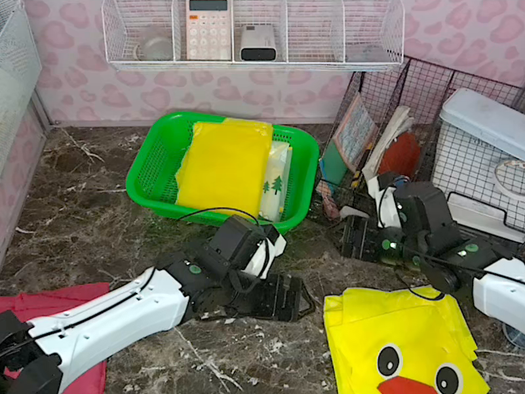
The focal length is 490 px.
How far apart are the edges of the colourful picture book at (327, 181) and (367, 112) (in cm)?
20.7
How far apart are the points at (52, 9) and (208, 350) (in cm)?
76.3
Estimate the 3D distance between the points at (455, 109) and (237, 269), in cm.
53.9
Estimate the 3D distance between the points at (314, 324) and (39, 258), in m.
0.566
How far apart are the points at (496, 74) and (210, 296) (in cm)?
92.2
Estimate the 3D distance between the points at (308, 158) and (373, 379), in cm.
44.5
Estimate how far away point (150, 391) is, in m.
0.834
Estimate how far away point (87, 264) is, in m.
0.989
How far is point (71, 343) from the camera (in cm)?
46.6
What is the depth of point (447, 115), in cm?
93.3
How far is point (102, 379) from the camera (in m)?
0.835
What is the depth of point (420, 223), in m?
0.660
